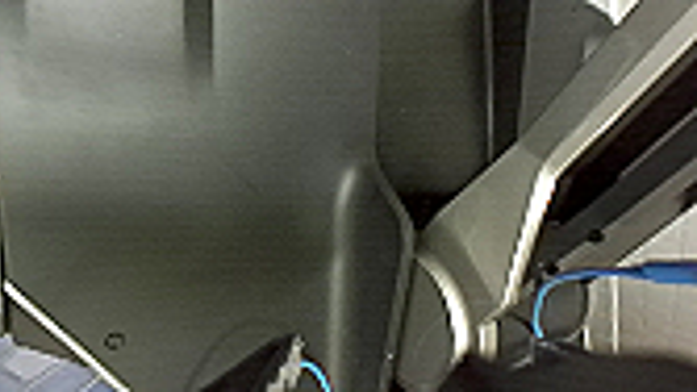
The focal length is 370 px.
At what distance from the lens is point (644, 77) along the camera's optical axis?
18.6 cm

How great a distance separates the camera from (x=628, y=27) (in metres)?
0.188

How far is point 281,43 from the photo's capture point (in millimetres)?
231

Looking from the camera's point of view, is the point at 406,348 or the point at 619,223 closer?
the point at 619,223

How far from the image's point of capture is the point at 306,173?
0.252m

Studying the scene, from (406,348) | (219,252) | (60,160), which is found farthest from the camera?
(406,348)

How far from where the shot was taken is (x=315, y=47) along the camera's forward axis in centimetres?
24.4

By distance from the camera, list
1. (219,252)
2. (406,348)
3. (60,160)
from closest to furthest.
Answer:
(60,160) < (219,252) < (406,348)

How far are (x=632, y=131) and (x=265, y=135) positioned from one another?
0.692 ft

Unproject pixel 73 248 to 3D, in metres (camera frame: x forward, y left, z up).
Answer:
(0.184, 0.139, -0.026)

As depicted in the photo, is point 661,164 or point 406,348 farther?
point 406,348

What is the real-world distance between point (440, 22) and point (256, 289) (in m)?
0.297

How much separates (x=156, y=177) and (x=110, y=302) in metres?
0.071

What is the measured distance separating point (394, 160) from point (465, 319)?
0.513 feet

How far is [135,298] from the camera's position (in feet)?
0.666

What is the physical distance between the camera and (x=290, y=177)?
0.246 m

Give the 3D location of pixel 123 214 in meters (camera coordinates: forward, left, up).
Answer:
(0.195, 0.119, -0.010)

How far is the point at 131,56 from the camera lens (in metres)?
0.188

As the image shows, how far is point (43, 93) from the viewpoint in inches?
6.74

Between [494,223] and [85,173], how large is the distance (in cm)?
22.7

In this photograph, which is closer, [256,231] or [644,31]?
[644,31]

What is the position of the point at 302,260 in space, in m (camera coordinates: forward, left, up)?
(0.260, 0.032, -0.045)

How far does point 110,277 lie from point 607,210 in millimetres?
270
